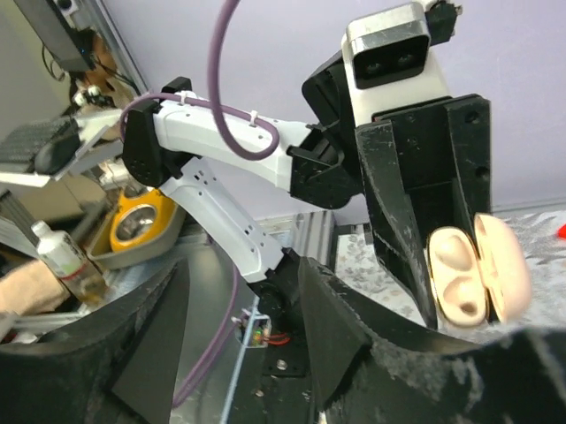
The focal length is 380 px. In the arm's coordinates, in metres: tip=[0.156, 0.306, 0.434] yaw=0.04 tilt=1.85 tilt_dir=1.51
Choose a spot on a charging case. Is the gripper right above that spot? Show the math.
Charging case: pixel (480, 277)
Where the gripper would land: below the picture
Gap right in the picture ≈ 0.098 m
Gap up in the picture ≈ 0.023 m
Picture right, in the arm's axes = (cos(yaw), sin(yaw)) = (cos(0.04), sin(0.04)) = (0.999, 0.040)
Picture up, in the arm's axes = (-sin(yaw), cos(yaw)) = (-0.040, 0.999)
Move = gap right * picture right + gap up * picture up = 0.098 * (0.999, 0.040) + 0.023 * (-0.040, 0.999) = (0.097, 0.027) m
Target = tip + move = (0.156, 0.306) + (0.097, 0.027) = (0.253, 0.333) m
Length of the move = sqrt(0.097^2 + 0.027^2) = 0.101 m
Lined up (within 0.02 m)? 0.101 >= 0.02, so no
